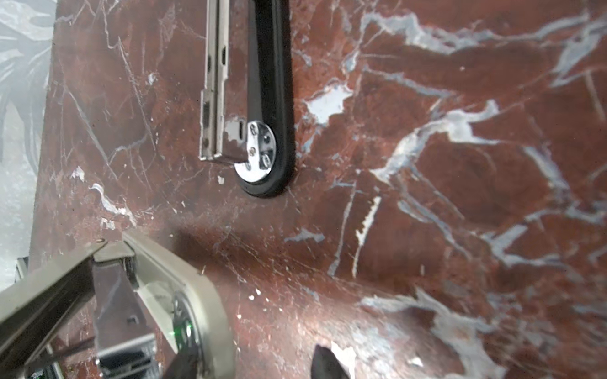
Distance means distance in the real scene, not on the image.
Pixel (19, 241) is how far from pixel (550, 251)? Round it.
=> The distance is about 77 cm.
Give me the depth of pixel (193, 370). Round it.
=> Looks like 8 cm.
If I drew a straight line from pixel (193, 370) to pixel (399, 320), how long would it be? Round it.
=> Estimated: 7 cm.
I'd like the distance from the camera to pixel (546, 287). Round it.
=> Somewhere near 10 cm.
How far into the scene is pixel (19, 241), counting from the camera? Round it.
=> Around 53 cm.
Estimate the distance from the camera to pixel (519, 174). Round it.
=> 10 cm.
